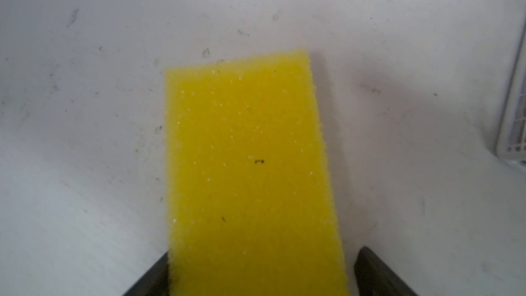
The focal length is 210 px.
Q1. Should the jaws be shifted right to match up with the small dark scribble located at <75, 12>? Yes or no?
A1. No.

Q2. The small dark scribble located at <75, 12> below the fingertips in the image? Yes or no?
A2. No.

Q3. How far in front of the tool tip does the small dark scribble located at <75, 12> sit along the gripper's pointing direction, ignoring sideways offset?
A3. 3.4 inches.

